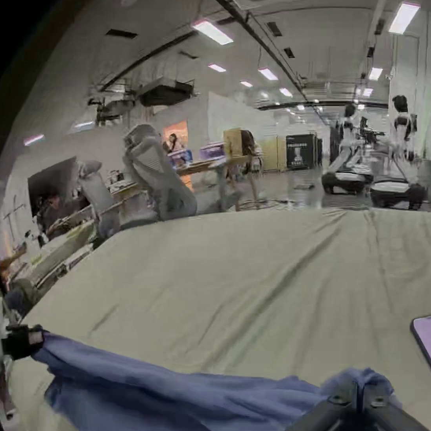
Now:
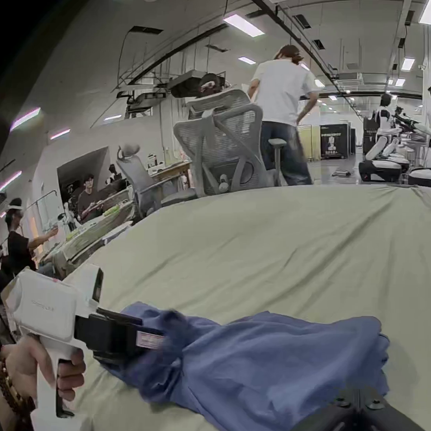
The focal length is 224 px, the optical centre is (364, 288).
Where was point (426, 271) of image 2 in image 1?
[352, 334]
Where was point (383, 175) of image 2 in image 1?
[346, 187]
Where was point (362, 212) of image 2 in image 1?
[301, 249]
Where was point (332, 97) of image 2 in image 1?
[299, 106]
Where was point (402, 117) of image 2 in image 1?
[365, 129]
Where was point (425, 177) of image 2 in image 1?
[387, 189]
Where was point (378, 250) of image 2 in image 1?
[306, 306]
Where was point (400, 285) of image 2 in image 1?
[320, 356]
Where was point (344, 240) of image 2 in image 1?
[273, 293]
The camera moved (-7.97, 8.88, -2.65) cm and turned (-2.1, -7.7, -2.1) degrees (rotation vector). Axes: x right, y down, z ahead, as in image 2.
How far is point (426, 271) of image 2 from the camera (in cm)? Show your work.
Match in image 1: (352, 334)
Lens distortion: small
With the camera's turn undone = (352, 334) rotated by (2.1, 7.7, 2.1) degrees = (381, 326)
Shift in y = 326 − 271 = 55 px
Pixels from centre = 326 − 288 = 38 px
Depth = (focal length × move down − pixels from centre × move ahead) / shift = (224 × 8.88 − 38 × (-2.65)) / 55 = (1989.12 − (-100.7)) / 55 = 2089.82 / 55 = 38.0 cm
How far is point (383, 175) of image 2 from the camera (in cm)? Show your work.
Match in image 1: (346, 187)
Lens distortion: too large to triangulate
Estimated depth ≈ 337.4 cm
